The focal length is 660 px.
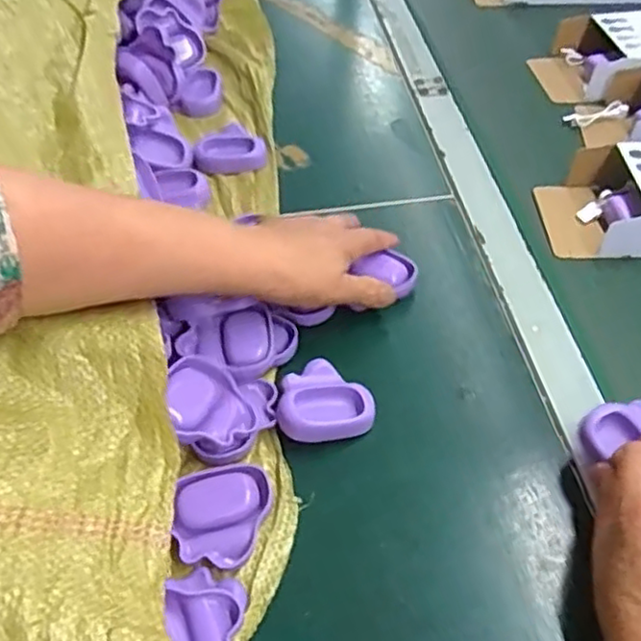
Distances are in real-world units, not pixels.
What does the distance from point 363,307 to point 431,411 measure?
0.098 metres

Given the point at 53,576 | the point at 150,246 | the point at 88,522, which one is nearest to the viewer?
the point at 53,576

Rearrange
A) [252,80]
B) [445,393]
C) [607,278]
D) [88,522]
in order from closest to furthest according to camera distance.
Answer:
[88,522] < [445,393] < [607,278] < [252,80]

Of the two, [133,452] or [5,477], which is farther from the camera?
[133,452]

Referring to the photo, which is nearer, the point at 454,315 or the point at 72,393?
the point at 72,393

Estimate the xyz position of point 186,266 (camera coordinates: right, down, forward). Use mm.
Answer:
(-74, -29, 397)

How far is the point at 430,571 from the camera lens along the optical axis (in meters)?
0.366

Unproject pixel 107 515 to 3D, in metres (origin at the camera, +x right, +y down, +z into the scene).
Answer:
(-0.107, 0.101, 0.348)

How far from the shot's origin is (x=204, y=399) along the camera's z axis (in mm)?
420

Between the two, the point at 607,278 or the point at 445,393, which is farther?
the point at 607,278

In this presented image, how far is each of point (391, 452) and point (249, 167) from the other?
313 mm

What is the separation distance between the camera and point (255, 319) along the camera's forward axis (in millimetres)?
469

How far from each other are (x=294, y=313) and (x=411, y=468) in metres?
0.147

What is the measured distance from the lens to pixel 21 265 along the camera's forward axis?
0.353m

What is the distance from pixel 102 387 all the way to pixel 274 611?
0.531 feet

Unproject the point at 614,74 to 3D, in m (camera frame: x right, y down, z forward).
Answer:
(0.298, -0.247, 0.651)

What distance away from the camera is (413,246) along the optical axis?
1.785 feet

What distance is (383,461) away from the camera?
0.420m

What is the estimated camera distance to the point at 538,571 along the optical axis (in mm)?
357

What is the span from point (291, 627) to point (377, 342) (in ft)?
0.684

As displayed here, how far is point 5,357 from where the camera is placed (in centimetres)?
39.5

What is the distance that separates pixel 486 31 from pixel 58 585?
0.759m

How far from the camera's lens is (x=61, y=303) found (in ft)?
1.278
